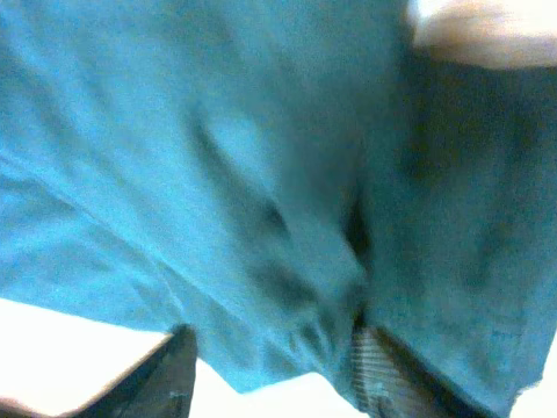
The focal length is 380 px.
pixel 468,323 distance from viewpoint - 15.4 cm
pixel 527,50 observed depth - 11.6 cm
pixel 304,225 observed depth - 14.8 cm
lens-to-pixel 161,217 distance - 16.1 cm
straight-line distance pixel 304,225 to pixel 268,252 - 2.0 cm
